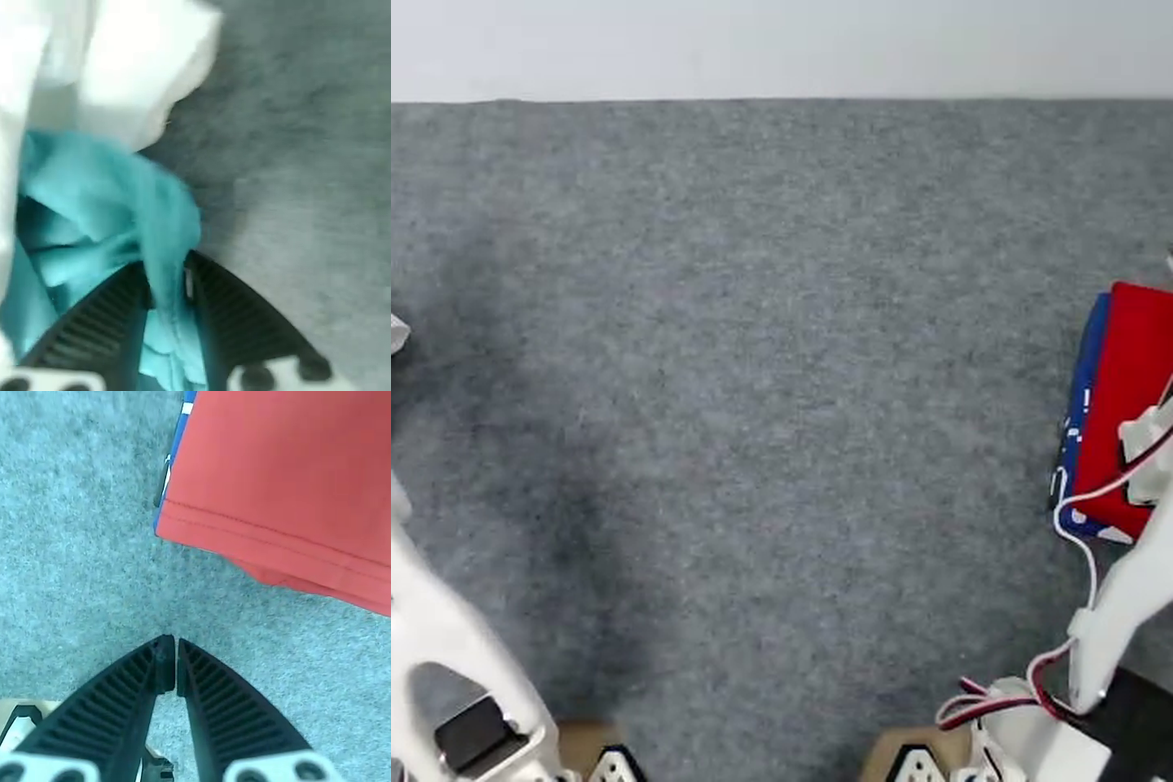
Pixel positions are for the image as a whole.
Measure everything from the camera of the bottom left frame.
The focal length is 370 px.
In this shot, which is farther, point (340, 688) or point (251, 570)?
point (340, 688)

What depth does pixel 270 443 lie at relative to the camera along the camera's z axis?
6.30 inches

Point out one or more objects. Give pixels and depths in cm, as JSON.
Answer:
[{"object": "red shirt", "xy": [313, 489], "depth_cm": 16.5}]

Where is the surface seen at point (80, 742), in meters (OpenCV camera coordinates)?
(-0.026, 0.035, 0.084)

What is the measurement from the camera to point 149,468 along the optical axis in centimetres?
20.6

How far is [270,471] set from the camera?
16.4 centimetres

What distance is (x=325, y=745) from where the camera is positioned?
11.07 inches

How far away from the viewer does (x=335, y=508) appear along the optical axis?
16.7cm

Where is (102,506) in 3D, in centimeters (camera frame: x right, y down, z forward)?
(-5.4, -4.6, 21.4)

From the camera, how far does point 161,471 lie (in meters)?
0.207

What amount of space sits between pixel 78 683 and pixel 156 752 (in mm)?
83

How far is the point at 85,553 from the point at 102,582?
21mm

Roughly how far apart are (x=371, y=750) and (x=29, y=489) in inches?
11.93

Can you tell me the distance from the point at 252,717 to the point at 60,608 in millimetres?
177

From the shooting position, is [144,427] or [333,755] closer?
[144,427]

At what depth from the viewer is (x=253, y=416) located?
0.157 m

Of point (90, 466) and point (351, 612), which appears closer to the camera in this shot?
point (90, 466)

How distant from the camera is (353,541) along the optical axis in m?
0.170
